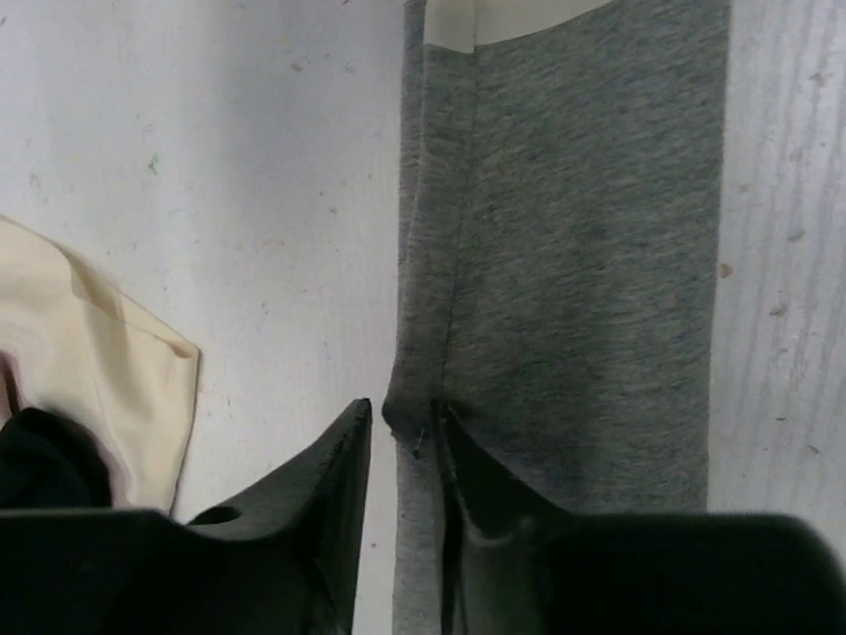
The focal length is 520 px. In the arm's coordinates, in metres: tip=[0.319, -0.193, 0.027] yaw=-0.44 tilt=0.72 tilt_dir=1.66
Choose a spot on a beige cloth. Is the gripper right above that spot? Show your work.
Beige cloth: pixel (95, 360)
Spot straight below the gripper: (417, 395)
Offset right in the picture ≈ -0.138 m
Offset up in the picture ≈ -0.004 m
Picture right, in the arm's axes = (cos(yaw), sin(yaw)) = (cos(-0.44), sin(-0.44)) = (0.905, -0.426)
Picture up, in the arm's axes = (-sin(yaw), cos(yaw)) = (0.426, 0.905)
Move = offset right × picture right + offset up × picture up = -0.138 × (0.905, -0.426) + (-0.004) × (0.426, 0.905) = (-0.127, 0.055) m
New position = tip + move = (0.319, -0.193) + (-0.127, 0.055) = (0.192, -0.138) m
Length of the move = √((-0.127)² + 0.055²) = 0.138 m
Lined up (within 0.02 m)? 0.138 ≥ 0.02, so no
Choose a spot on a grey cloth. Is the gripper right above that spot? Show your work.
Grey cloth: pixel (562, 146)
Spot straight below the gripper: (417, 395)
Offset right in the picture ≈ 0.038 m
Offset up in the picture ≈ 0.071 m
Picture right, in the arm's axes = (cos(yaw), sin(yaw)) = (cos(-0.44), sin(-0.44)) = (0.905, -0.426)
Picture up, in the arm's axes = (-sin(yaw), cos(yaw)) = (0.426, 0.905)
Move = offset right × picture right + offset up × picture up = 0.038 × (0.905, -0.426) + 0.071 × (0.426, 0.905) = (0.065, 0.048) m
New position = tip + move = (0.319, -0.193) + (0.065, 0.048) = (0.384, -0.145) m
Length of the move = √(0.065² + 0.048²) = 0.081 m
Lined up (within 0.02 m)? 0.081 ≥ 0.02, so no
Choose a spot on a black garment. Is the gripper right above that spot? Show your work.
Black garment: pixel (50, 463)
Spot straight below the gripper: (417, 395)
Offset right in the picture ≈ -0.168 m
Offset up in the picture ≈ -0.052 m
Picture right, in the arm's axes = (cos(yaw), sin(yaw)) = (cos(-0.44), sin(-0.44)) = (0.905, -0.426)
Picture up, in the arm's axes = (-sin(yaw), cos(yaw)) = (0.426, 0.905)
Move = offset right × picture right + offset up × picture up = -0.168 × (0.905, -0.426) + (-0.052) × (0.426, 0.905) = (-0.174, 0.025) m
New position = tip + move = (0.319, -0.193) + (-0.174, 0.025) = (0.145, -0.168) m
Length of the move = √((-0.174)² + 0.025²) = 0.176 m
Lined up (within 0.02 m)? 0.176 ≥ 0.02, so no
